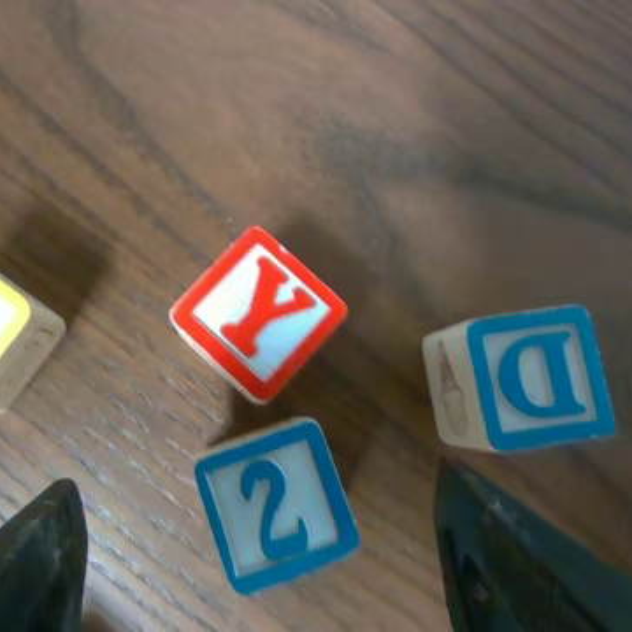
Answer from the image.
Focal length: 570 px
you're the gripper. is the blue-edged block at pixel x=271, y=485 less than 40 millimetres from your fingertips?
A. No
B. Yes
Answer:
B
